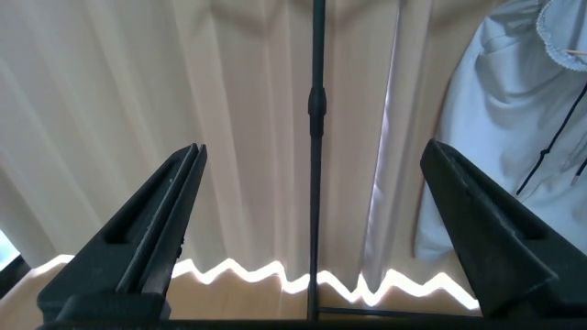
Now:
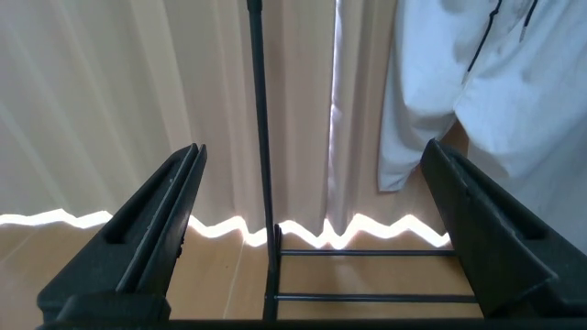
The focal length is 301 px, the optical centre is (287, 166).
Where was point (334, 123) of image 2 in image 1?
[375, 200]
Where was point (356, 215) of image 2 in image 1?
[390, 271]
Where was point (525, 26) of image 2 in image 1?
[577, 175]
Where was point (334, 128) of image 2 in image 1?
[374, 204]
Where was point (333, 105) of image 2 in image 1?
[375, 185]
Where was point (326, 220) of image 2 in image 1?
[361, 275]
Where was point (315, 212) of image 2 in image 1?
[351, 267]
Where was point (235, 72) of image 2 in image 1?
[286, 154]
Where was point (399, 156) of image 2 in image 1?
[438, 235]
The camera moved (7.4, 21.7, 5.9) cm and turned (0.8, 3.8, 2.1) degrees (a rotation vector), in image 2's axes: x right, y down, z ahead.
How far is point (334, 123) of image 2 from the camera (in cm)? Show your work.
In image 1: (375, 200)
Lens distortion: small
Corrected for the turn = (375, 200) rotated by (-0.8, -3.8, -2.1) degrees = (355, 201)
Shift in y = 201 − 123 = 78 px
Pixels from centre = 201 − 166 = 35 px
Depth = (focal length × move down − pixels from centre × move ahead) ÷ shift = (301 × 21.7 − 35 × 5.9) ÷ 78 = (6531.7 − 206.5) ÷ 78 = 6325.2 ÷ 78 = 81.1 cm
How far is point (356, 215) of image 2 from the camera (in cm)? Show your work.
In image 1: (390, 271)
Lens distortion: small
Corrected for the turn = (390, 271) rotated by (-0.8, -3.8, -2.1) degrees = (372, 270)
Shift in y = 270 − 215 = 55 px
Pixels from centre = 270 − 166 = 104 px
Depth = (focal length × move down − pixels from centre × move ahead) ÷ shift = (301 × 21.7 − 104 × 5.9) ÷ 55 = (6531.7 − 613.6) ÷ 55 = 5918.1 ÷ 55 = 107.6 cm
